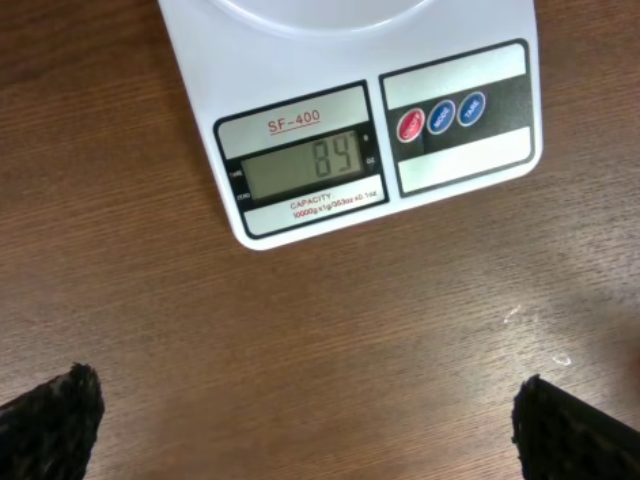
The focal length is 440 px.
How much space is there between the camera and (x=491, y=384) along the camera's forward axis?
25.2 centimetres

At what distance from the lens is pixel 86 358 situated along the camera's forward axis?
0.731 ft

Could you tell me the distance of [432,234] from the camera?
9.03 inches

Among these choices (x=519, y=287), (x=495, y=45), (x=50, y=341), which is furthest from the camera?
(x=519, y=287)

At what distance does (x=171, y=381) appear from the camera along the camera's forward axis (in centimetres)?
23.1

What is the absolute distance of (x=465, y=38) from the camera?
0.620ft

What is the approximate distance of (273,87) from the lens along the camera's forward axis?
184 millimetres

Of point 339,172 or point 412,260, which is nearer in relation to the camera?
point 339,172

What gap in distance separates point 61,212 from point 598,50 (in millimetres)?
273

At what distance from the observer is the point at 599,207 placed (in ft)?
0.777

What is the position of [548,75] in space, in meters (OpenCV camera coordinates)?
(0.113, -0.082, 0.219)

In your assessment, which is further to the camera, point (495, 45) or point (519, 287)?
point (519, 287)

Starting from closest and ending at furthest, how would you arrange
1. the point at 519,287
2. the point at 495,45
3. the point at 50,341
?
the point at 495,45
the point at 50,341
the point at 519,287

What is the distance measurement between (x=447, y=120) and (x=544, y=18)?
75 millimetres

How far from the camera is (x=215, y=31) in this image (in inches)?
6.85

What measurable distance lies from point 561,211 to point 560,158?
1.11 inches

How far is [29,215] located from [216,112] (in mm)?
105

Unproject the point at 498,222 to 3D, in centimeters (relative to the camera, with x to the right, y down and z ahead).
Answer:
(9.3, -0.9, 23.2)

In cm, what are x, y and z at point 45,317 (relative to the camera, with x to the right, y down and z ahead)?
(-13.6, 3.8, 21.6)

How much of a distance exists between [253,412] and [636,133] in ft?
0.826

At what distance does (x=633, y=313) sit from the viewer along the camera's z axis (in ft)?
0.831

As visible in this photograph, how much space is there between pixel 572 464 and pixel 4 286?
23.9 cm

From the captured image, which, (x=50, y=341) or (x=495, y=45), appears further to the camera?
(x=50, y=341)
